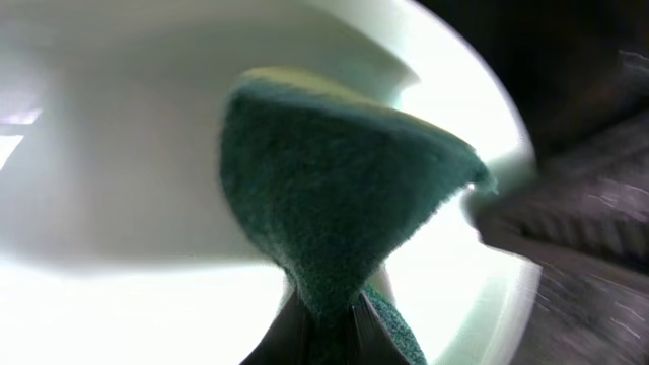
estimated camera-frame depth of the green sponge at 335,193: 3.4 inches
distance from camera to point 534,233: 5.6 inches
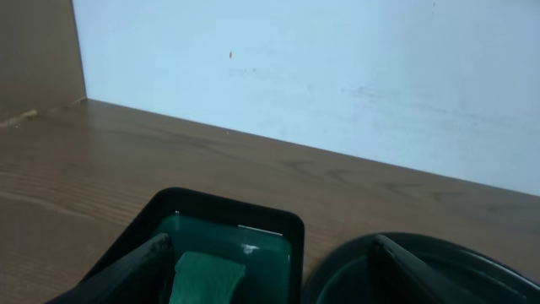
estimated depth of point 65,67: 23.2 inches
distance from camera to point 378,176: 22.2 inches
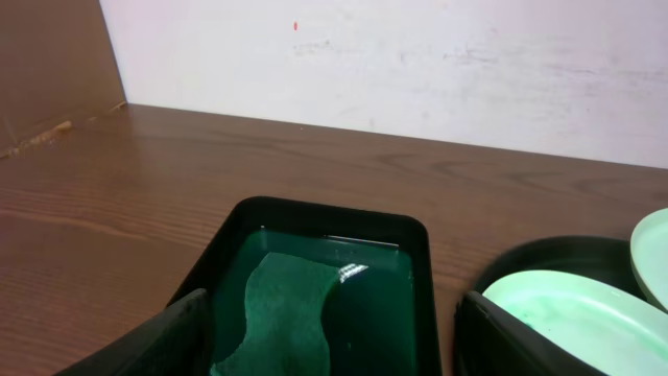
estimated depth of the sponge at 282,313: 9.8 inches
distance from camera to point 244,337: 9.2 inches
